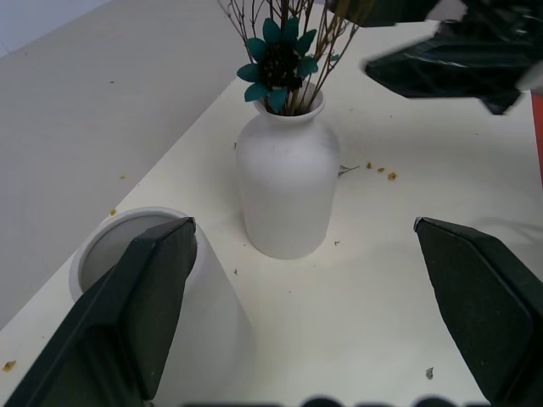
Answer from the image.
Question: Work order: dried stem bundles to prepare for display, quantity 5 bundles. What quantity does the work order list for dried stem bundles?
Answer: 5 bundles

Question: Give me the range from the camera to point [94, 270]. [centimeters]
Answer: 14.0

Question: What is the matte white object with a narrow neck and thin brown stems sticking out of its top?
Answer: A vase

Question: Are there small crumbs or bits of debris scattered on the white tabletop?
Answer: Yes, there are

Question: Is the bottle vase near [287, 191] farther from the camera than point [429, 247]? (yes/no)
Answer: yes

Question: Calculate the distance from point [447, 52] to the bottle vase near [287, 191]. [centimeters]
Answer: 11.9

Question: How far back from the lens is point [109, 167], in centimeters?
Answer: 37.9

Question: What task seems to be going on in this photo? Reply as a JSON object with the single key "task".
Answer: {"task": "arranging dried flowers in a vase"}

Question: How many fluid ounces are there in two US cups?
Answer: There are 16 US fluid ounces in two US cups.

